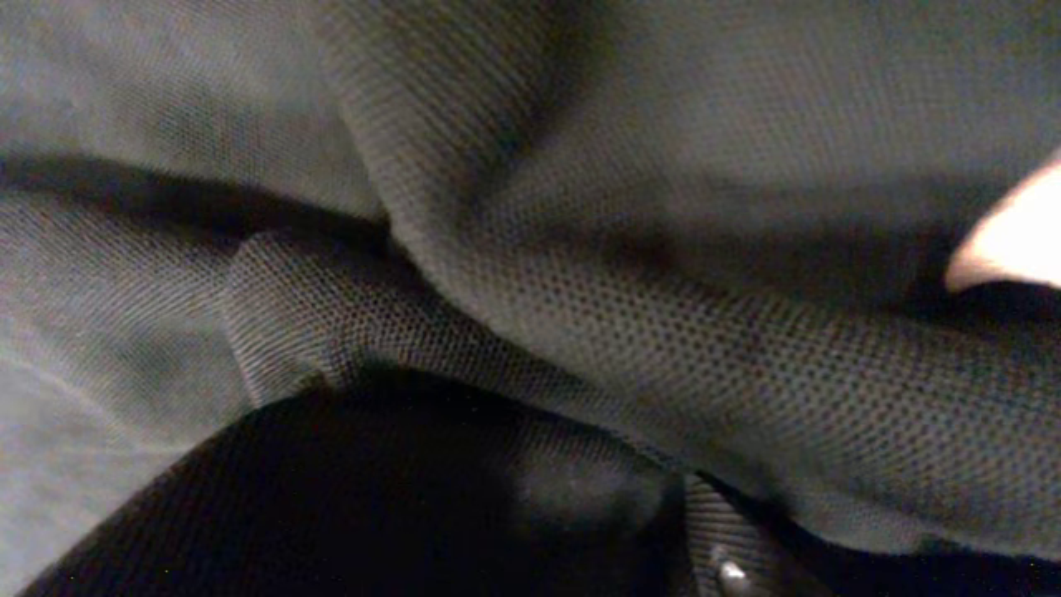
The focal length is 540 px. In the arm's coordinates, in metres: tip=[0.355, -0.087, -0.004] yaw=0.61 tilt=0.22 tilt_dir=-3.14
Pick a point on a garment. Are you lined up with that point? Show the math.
Garment: at (650, 150)
Going straight down, the gripper lands at: (532, 465)
Offset right in the picture ≈ 0.018 m
Offset up in the picture ≈ 0.058 m
Picture right, in the arm's axes = (cos(yaw), sin(yaw)) = (cos(0.61), sin(0.61)) = (0.820, 0.573)
Picture up, in the arm's axes = (-sin(yaw), cos(yaw)) = (-0.573, 0.820)
Move = offset right * picture right + offset up * picture up = 0.018 * (0.820, 0.573) + 0.058 * (-0.573, 0.820) = (-0.018, 0.058) m
Target = tip + move = (0.355, -0.087) + (-0.018, 0.058) = (0.337, -0.029) m
Length of the move = sqrt((-0.018)^2 + 0.058^2) = 0.061 m
Lined up (within 0.02 m)? 0.061 >= 0.02, so no
